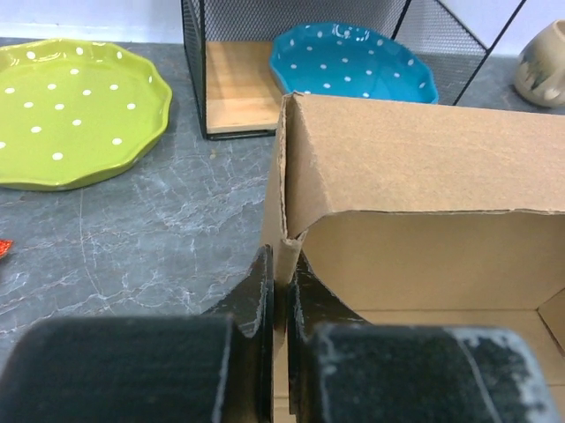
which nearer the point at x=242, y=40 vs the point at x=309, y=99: The point at x=309, y=99.
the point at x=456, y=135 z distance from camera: 11.9cm.
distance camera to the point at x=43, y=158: 29.0cm.
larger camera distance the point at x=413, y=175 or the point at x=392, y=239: The point at x=392, y=239.
